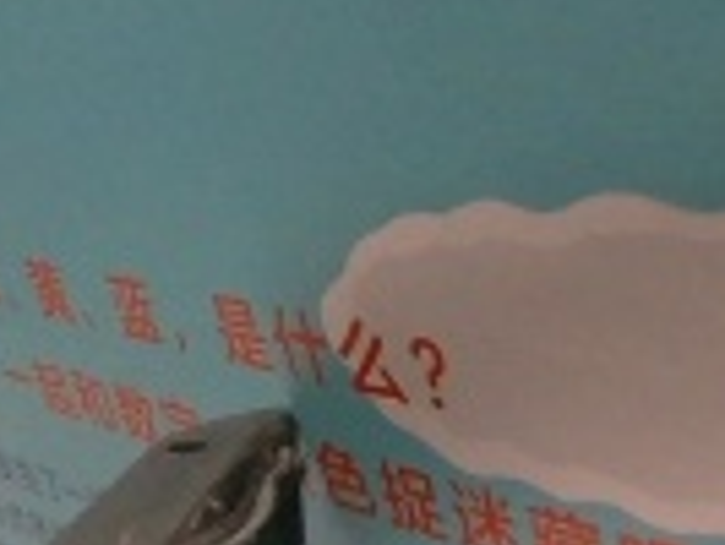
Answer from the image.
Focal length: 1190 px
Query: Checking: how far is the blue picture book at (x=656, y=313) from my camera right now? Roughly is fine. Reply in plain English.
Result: Estimated at 7 cm.
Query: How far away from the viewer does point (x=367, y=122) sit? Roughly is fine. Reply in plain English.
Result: Its depth is about 8 cm.
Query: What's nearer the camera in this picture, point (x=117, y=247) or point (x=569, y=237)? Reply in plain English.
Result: It's point (x=569, y=237).
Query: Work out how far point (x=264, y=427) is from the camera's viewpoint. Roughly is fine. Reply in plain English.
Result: Maybe 10 cm.
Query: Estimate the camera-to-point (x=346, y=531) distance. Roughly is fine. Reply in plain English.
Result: 11 cm, roughly.
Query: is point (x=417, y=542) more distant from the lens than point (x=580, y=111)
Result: yes
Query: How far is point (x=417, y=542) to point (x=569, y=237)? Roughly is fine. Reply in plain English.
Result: I'd say 3 cm.
